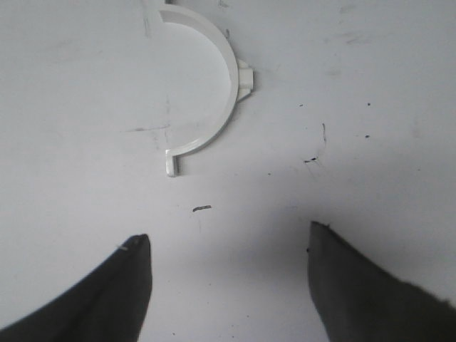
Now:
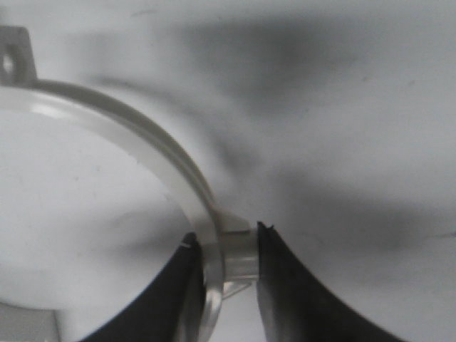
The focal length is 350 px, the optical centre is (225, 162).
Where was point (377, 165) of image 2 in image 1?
[93, 94]
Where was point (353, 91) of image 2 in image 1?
[76, 56]
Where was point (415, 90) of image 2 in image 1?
[109, 54]
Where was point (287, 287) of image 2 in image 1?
on the gripper
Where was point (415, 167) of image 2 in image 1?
[115, 95]
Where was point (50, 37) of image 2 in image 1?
out of view
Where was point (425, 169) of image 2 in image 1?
[121, 96]
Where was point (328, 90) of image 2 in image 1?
[63, 56]
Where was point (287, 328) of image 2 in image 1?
on the gripper
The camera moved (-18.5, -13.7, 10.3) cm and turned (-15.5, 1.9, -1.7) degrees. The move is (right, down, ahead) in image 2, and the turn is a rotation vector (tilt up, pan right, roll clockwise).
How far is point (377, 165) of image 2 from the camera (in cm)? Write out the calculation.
Same point in image 1: (93, 94)
Lens distortion: small
With the camera's turn undone = (93, 94) rotated by (15.5, -1.9, 1.7) degrees = (69, -19)
Parallax in x = 69 - 377 = -308 px
Pixels from centre = 69 - 225 = -156 px
Depth = (focal length * move right - pixels from centre * move ahead) / parallax = (350 * (-18.5) - (-156) * 10.3) / (-308) = (-6475 - (-1606.8)) / (-308) = -4868.2 / (-308) = 15.8 cm
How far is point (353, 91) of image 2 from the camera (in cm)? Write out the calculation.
Same point in image 1: (76, 56)
Lens distortion: small
With the camera's turn undone = (76, 56) rotated by (15.5, -1.9, 1.7) degrees = (46, -68)
Parallax in x = 46 - 353 = -307 px
Pixels from centre = 46 - 225 = -179 px
Depth = (focal length * move right - pixels from centre * move ahead) / parallax = (350 * (-18.5) - (-179) * 10.3) / (-307) = (-6475 - (-1843.7)) / (-307) = -4631.3 / (-307) = 15.1 cm
